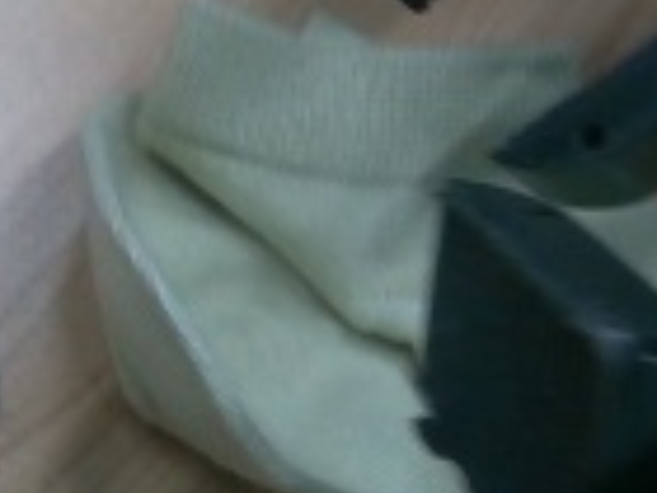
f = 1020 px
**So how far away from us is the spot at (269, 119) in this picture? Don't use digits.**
fourteen centimetres

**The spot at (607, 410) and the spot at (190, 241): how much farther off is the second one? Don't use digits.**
seven centimetres

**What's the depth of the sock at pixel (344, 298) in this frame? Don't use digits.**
fourteen centimetres

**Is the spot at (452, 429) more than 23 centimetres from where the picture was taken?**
no

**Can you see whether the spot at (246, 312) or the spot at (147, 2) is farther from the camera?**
the spot at (147, 2)

